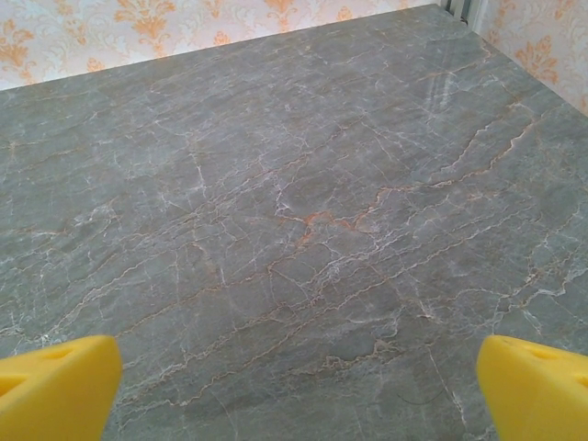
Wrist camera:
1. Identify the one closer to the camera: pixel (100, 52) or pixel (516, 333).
Pixel (516, 333)
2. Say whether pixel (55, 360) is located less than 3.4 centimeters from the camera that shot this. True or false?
False
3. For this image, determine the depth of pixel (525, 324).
16.1 centimeters
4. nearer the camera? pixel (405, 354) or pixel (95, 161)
Pixel (405, 354)
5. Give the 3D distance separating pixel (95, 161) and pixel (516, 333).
29.2 centimeters
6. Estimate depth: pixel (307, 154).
25.1 centimeters
